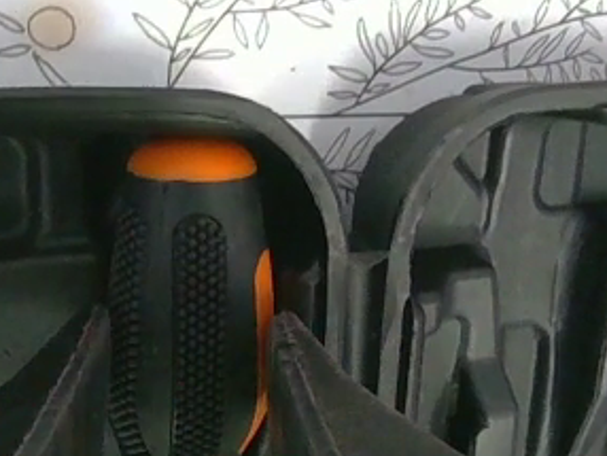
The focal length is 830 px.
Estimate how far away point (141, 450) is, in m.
0.15
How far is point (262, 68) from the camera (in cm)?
16.5
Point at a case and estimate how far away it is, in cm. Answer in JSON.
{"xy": [595, 281], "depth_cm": 19.2}
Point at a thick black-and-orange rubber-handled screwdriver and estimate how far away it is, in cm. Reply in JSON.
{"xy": [189, 295], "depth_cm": 13.9}
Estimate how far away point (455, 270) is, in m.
0.17
